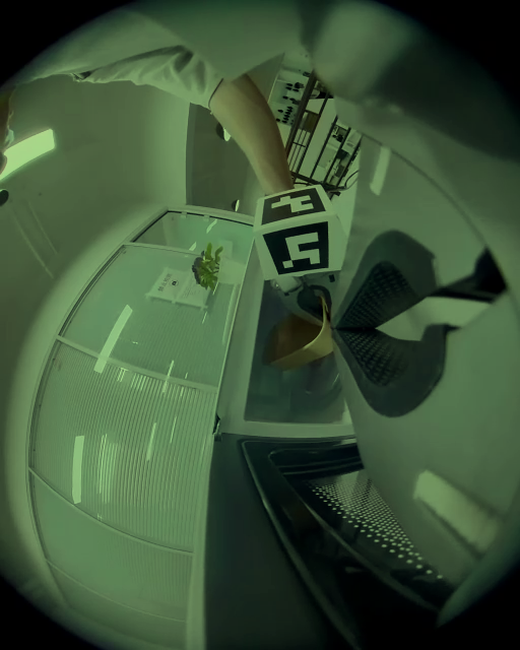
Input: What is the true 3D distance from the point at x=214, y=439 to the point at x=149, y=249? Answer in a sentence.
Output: From the point at x=214, y=439 to the point at x=149, y=249 it is 179.3 centimetres.
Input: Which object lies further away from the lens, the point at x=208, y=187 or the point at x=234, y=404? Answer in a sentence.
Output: Of the point at x=208, y=187 and the point at x=234, y=404, the one sitting further away is the point at x=208, y=187.
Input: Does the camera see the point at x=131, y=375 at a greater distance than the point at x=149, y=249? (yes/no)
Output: No.
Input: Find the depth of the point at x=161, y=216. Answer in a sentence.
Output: The z-distance from the camera to the point at x=161, y=216 is 165.9 centimetres.
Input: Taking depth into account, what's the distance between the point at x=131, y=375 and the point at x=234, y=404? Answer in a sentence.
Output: Measured in 3D, the distance from the point at x=131, y=375 to the point at x=234, y=404 is 97.7 centimetres.
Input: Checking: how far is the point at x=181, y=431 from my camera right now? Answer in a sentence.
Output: The depth of the point at x=181, y=431 is 68.9 centimetres.
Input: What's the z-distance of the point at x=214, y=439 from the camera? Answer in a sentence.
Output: The point at x=214, y=439 appears at a camera distance of 11.0 centimetres.
